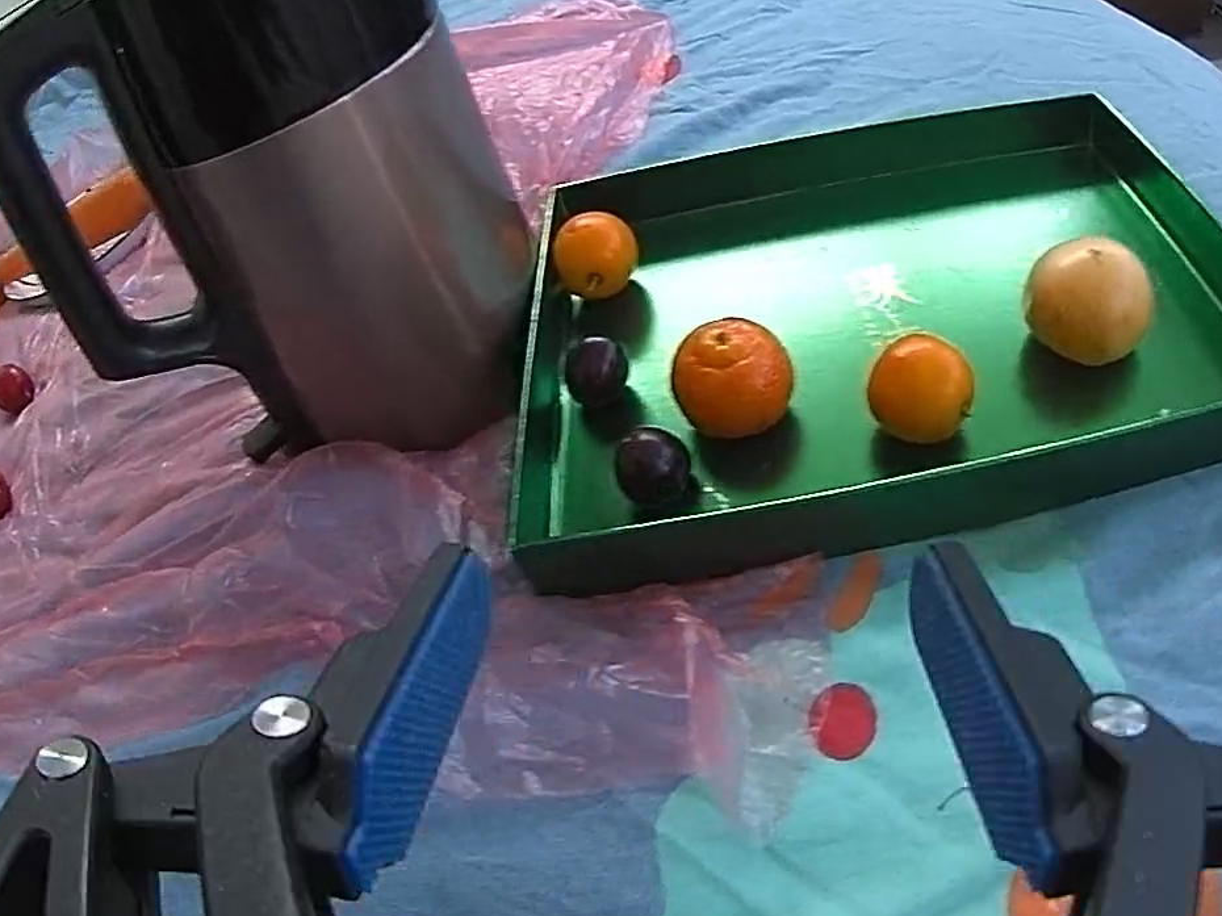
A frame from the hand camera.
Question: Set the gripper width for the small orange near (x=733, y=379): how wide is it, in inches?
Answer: 1.7 in

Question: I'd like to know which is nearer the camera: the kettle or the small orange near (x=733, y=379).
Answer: the kettle

